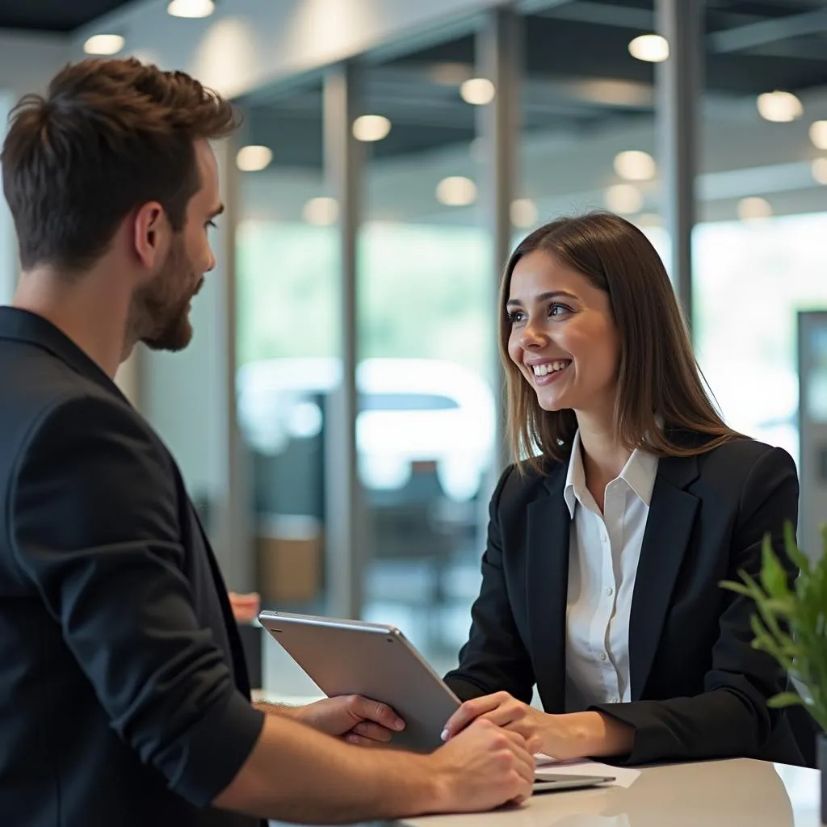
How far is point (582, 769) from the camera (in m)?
2.031
